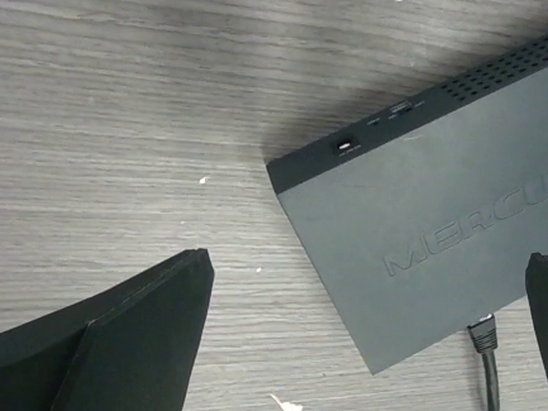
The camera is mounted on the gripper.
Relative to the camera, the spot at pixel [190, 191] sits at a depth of 20.8 centimetres.
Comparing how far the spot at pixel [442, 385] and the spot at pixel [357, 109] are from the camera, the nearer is the spot at pixel [357, 109].
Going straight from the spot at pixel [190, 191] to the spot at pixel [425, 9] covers 10.8 centimetres.
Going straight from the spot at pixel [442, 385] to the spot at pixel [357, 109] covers 16.4 centimetres.
